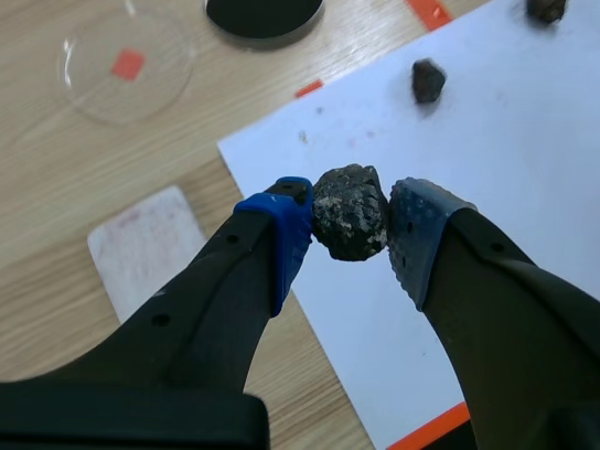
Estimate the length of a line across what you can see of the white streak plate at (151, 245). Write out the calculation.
True size ≈ 6.1 cm
Opposite edges: (101, 278), (198, 225)
Apparent size = sqrt((198 - 101)^2 + (278 - 225)^2) = 111 px
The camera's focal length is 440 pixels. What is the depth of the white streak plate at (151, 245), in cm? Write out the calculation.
Distance = focal length * true size / apparent size = 440 * 6.1 / 111 = 24.2 cm
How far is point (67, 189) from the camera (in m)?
0.273
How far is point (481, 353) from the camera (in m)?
0.095
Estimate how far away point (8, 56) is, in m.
0.300
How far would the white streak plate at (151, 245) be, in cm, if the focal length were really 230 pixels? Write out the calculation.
Distance = focal length * true size / apparent size = 230 * 6.1 / 111 = 12.6 cm
